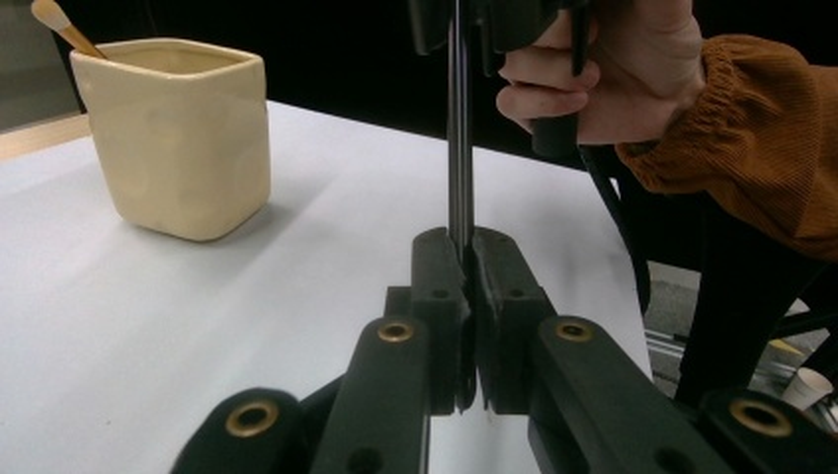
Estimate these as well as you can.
**Question:** What is the length of the cream square cup at its widest or tallest, whichever is longer?
**Answer:** The span of the cream square cup along its longest direction is 5.4 inches.

